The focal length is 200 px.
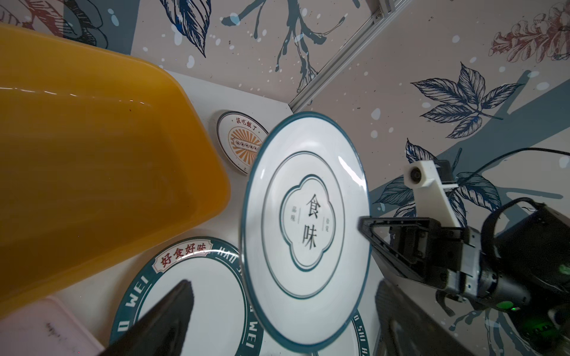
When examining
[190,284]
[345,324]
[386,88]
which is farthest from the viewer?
[386,88]

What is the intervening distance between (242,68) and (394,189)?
1.916ft

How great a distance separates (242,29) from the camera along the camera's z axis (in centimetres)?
46.3

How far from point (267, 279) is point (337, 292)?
0.095m

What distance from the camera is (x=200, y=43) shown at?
43.9 centimetres

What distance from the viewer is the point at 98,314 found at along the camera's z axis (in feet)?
0.641

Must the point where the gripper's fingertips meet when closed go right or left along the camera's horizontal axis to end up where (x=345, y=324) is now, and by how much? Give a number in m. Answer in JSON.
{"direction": "right", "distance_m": 0.056}

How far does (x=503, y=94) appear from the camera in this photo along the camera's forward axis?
0.487 metres

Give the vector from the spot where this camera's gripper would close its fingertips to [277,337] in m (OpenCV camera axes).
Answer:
(-0.004, 0.045, 0.031)

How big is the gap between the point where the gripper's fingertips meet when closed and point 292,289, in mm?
63

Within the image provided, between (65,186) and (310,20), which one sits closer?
(65,186)

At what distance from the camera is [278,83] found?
69.1 cm

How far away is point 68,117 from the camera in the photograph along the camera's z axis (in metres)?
0.252

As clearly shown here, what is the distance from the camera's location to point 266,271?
130mm

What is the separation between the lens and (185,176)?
1.024ft

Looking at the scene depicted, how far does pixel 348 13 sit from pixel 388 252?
0.624m

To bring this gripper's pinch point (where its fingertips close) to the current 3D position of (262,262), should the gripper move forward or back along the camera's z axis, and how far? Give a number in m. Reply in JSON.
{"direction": "forward", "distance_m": 0.033}

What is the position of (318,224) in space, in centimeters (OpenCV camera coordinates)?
(3.1, 4.3, 18.1)

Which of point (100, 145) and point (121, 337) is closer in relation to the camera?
point (121, 337)

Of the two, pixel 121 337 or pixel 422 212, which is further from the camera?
pixel 422 212

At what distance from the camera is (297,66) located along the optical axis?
2.168 feet

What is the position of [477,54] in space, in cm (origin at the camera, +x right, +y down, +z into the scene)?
(49.1, -28.3, 50.7)

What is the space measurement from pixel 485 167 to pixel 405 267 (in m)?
0.511

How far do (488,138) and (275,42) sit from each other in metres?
0.599

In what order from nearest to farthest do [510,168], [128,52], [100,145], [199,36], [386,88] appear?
[100,145] < [128,52] < [199,36] < [510,168] < [386,88]

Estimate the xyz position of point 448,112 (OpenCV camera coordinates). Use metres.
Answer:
(0.454, -0.157, 0.553)
